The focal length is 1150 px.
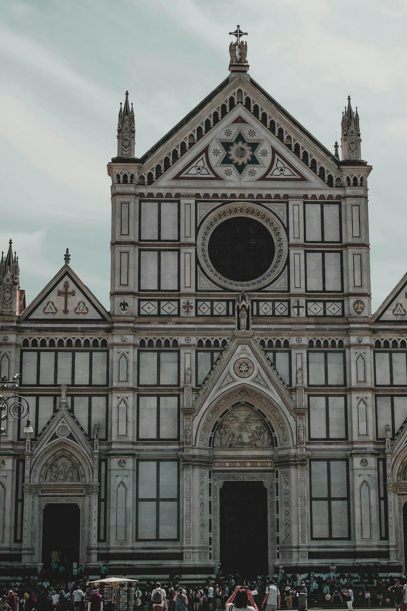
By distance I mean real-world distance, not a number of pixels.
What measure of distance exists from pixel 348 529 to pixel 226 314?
34.2ft

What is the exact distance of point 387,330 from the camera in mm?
50378

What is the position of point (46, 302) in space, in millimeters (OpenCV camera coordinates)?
(-6800, -158, 50204)

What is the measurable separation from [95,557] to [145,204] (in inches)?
597

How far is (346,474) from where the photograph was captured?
162 feet

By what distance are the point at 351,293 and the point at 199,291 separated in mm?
6631

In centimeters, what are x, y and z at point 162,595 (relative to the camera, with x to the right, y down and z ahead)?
(-116, 828, 3342)

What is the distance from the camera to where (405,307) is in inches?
1999

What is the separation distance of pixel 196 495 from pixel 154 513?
189 cm

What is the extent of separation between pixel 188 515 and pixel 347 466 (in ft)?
23.3

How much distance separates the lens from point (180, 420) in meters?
49.2

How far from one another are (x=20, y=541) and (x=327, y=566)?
12.7m

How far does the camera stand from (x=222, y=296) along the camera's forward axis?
5024 cm

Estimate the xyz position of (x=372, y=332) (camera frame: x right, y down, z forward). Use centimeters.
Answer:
(738, 119, 5025)

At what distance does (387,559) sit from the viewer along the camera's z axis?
48.3 m

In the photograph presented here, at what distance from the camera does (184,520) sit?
4825 cm

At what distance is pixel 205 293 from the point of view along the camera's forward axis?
50192mm

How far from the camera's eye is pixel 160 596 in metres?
33.4
